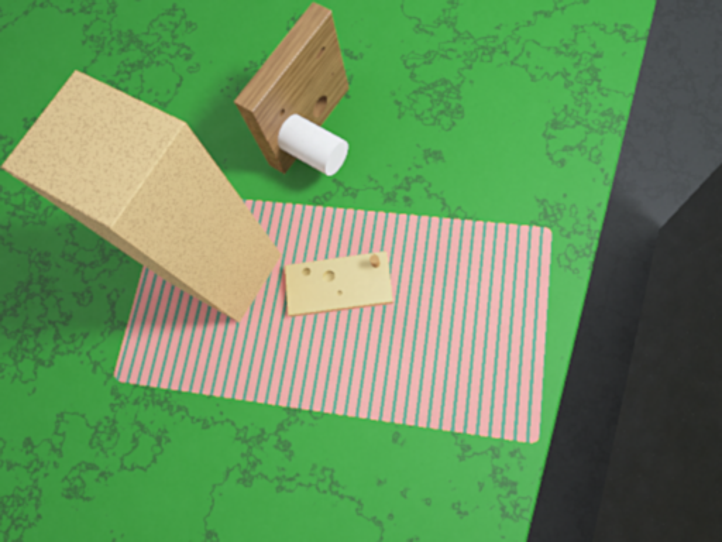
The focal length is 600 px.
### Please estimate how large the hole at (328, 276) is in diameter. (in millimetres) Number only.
12

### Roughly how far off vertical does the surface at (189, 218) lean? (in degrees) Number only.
0

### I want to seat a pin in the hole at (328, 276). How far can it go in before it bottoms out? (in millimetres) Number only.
8

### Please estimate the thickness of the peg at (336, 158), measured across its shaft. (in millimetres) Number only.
37

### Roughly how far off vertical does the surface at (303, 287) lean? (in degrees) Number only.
90

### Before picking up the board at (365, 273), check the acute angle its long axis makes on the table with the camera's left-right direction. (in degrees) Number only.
6

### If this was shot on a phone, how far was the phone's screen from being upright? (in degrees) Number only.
71

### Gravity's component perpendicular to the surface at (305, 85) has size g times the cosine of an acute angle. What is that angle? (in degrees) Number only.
90

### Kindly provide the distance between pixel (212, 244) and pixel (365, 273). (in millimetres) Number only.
167

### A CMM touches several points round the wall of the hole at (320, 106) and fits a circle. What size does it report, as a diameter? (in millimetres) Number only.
25

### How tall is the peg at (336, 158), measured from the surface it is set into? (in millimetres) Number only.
59

